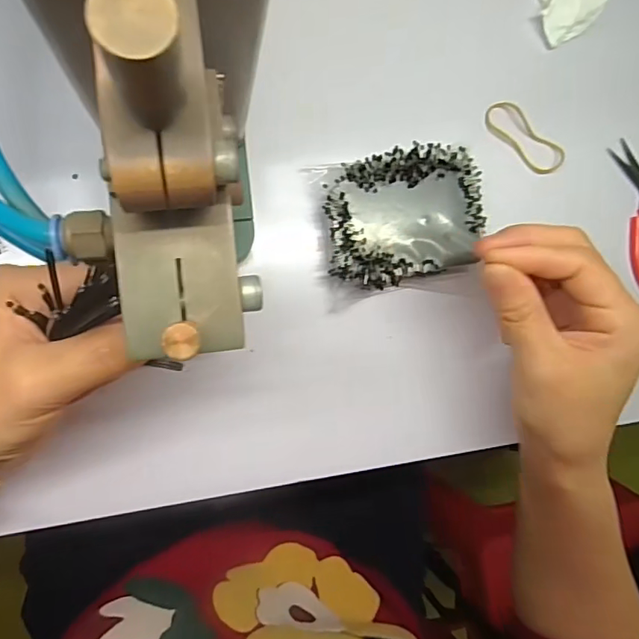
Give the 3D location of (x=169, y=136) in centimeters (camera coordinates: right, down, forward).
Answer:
(-3.2, -3.9, 10.8)

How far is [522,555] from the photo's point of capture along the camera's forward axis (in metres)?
0.338

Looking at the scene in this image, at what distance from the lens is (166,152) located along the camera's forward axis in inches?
4.25

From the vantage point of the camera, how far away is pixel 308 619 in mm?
359

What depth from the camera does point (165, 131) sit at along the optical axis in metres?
0.108

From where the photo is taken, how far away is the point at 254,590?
0.367 m

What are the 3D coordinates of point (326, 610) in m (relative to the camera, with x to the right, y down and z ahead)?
(0.005, 0.208, 0.375)

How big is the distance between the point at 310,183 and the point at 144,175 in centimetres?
19.5

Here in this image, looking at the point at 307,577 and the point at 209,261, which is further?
the point at 307,577

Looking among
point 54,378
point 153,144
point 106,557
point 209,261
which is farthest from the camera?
point 106,557

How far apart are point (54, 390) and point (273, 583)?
10.54 inches

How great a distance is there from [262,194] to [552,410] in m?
0.185

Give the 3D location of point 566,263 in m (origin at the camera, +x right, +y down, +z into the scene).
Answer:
(0.109, -0.025, 0.234)

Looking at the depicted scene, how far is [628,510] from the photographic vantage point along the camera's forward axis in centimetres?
78.1

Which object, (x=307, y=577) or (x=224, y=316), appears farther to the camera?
(x=307, y=577)

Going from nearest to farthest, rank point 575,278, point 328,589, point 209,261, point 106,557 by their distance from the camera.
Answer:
1. point 209,261
2. point 575,278
3. point 328,589
4. point 106,557

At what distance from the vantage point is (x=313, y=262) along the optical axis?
29.9 cm

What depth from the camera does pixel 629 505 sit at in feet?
2.551

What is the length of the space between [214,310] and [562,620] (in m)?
0.320

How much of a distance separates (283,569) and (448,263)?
262 millimetres

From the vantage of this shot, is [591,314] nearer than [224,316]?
No

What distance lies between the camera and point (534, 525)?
315mm

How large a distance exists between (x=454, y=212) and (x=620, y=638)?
27.1 cm
